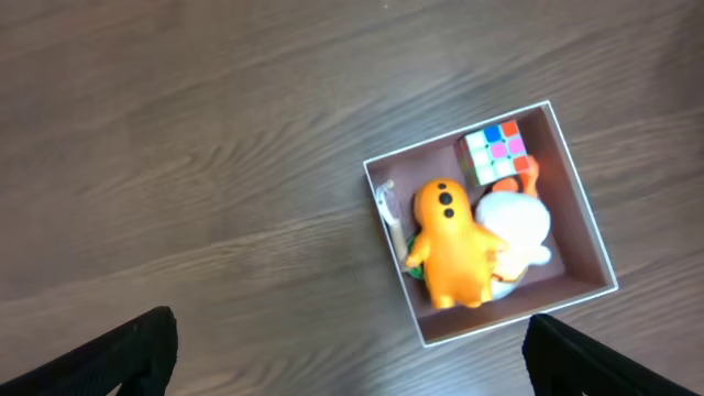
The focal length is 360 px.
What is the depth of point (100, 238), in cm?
47.1
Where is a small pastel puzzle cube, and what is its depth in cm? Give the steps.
Location: (492, 154)
Endpoints: (462, 164), (522, 143)
Apparent size = √((522 - 462)² + (164 - 143)²) = 64 px
Real size ≈ 6.5 cm
Distance from the camera = focal length × real size / apparent size = 360 × 6.5 / 64 = 36.6 cm
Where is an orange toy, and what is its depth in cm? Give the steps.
Location: (458, 246)
Endpoints: (414, 203), (489, 299)
Apparent size = √((489 - 414)² + (299 - 203)²) = 122 px
Real size ≈ 12.4 cm
Distance from the camera = focal length × real size / apparent size = 360 × 12.4 / 122 = 36.6 cm
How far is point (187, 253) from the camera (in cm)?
46.1
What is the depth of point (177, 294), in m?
0.46
